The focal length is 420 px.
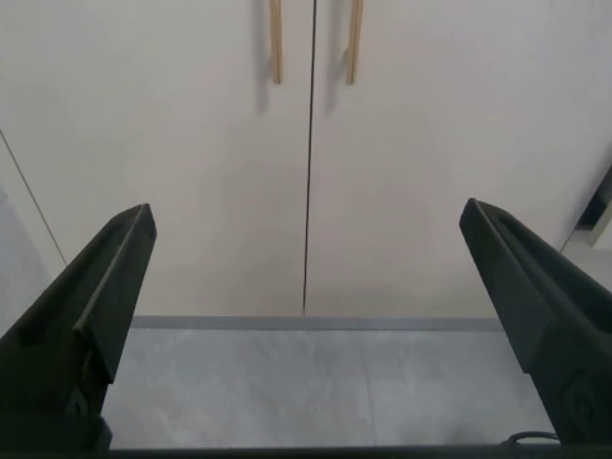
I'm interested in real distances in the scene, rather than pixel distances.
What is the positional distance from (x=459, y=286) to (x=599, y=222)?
8.41 inches

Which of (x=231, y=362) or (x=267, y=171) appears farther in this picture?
(x=231, y=362)

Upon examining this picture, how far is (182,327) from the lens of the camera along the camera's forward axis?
2.696ft

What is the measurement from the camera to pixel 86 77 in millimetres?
436

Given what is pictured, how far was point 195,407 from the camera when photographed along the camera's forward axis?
71.8cm

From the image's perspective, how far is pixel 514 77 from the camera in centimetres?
46.4

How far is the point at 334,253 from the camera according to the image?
63.9 centimetres

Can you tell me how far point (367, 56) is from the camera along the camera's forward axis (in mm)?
441

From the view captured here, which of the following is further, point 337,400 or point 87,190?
point 337,400

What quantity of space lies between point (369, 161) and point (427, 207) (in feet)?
0.387

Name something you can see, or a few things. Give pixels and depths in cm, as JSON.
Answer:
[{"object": "grey floor", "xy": [306, 383], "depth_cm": 76.1}, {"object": "closed cabinet doors", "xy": [300, 166], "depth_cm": 52.9}]

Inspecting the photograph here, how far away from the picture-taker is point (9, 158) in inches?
19.57

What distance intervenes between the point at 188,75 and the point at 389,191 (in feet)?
0.959

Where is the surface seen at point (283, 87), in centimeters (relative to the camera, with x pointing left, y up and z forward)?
(2.6, 15.7, 45.8)

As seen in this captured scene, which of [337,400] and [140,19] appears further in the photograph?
[337,400]

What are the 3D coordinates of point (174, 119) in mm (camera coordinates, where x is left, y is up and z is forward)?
(155, 129, 476)

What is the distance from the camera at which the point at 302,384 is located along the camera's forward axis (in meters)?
0.760

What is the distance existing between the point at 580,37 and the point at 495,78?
8.4 centimetres
